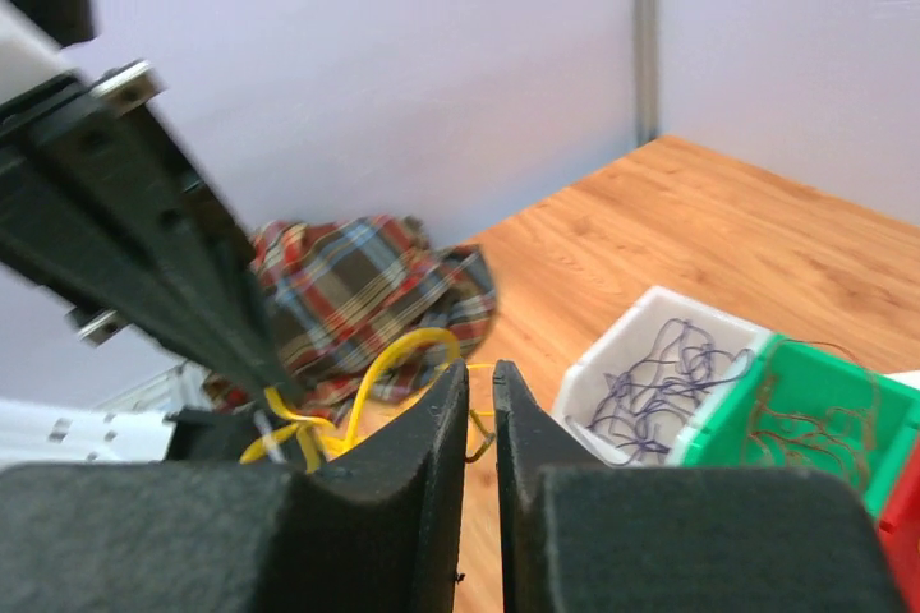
[request] How much lateral travel brings the tool tip in line with the white bin located at x=621, y=348? Tell me briefly.
[reply] Approximately 11.4 cm right.
[request] Along the gripper's pointing direction, how far is the fingertip plane from the white bin located at x=621, y=348? Tell me briefly.
[reply] Approx. 22.4 cm.
